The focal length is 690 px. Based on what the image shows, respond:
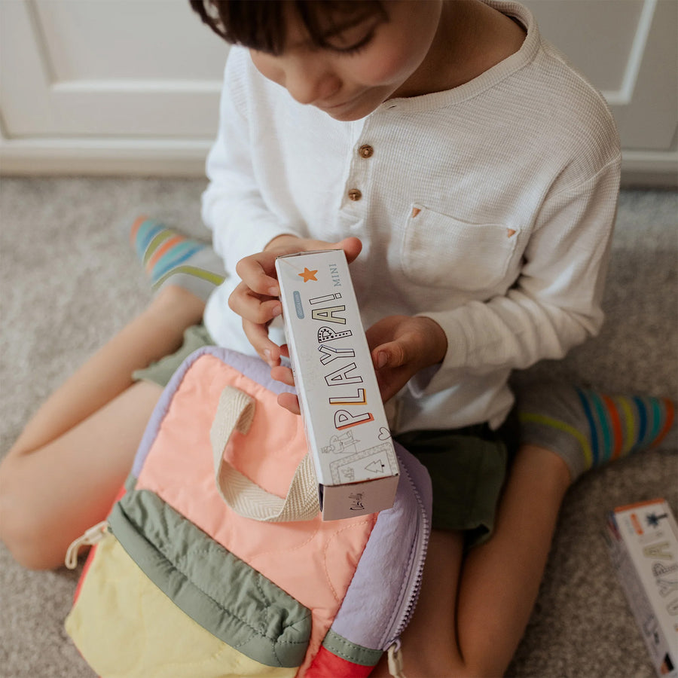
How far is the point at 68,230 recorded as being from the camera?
1.09 m

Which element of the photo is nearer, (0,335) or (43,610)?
(43,610)

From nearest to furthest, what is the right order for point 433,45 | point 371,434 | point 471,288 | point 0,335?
point 371,434 → point 433,45 → point 471,288 → point 0,335

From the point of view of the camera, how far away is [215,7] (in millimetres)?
400

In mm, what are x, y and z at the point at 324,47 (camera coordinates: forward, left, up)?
(400, 9, 170)

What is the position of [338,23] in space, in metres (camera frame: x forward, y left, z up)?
(0.39, 0.00, 0.18)

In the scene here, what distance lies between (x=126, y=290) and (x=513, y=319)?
615 millimetres

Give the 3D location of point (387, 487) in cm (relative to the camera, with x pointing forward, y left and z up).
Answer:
(44, -3, -10)

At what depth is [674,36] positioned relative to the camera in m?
0.84

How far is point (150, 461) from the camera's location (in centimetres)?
69

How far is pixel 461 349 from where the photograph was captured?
62 centimetres

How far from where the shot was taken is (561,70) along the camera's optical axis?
1.74ft

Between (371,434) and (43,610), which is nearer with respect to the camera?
(371,434)

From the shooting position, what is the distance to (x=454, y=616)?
2.27 feet

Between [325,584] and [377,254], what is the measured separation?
301 millimetres

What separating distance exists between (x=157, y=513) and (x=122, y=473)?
134mm

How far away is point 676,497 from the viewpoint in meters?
0.84

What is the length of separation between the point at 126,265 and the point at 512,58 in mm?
706

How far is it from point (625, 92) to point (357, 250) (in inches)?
22.6

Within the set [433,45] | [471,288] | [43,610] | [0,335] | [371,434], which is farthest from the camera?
[0,335]

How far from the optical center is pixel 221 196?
0.76 metres

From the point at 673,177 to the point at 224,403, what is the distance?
78cm
